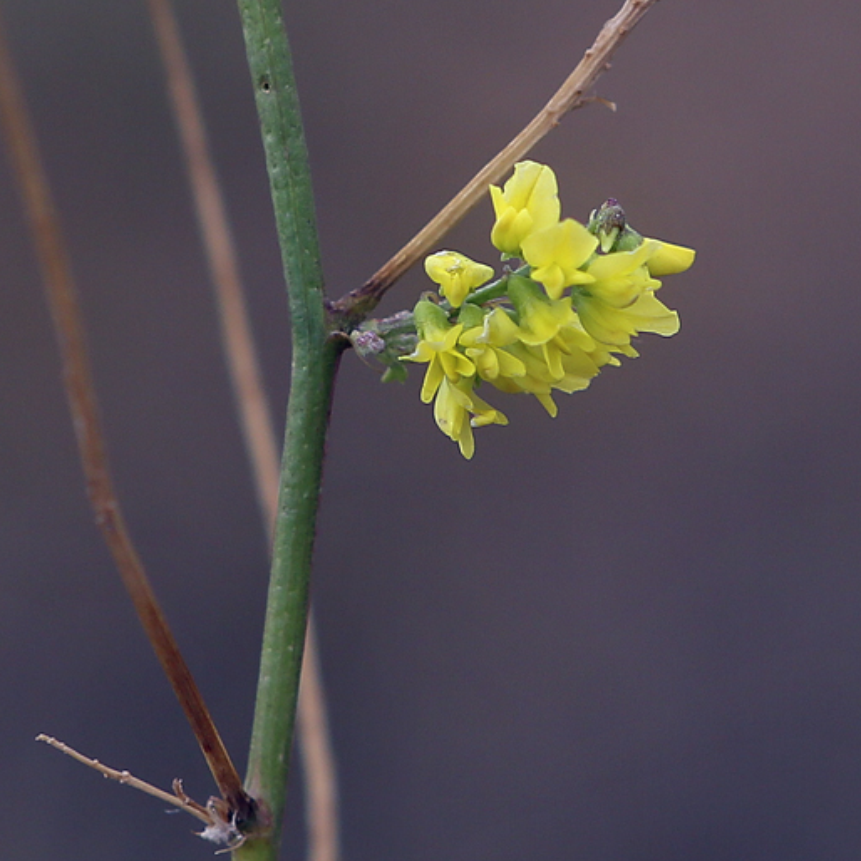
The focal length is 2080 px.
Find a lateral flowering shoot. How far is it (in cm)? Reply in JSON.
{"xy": [530, 307], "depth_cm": 17.7}
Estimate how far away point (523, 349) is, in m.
0.18
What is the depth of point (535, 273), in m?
0.18
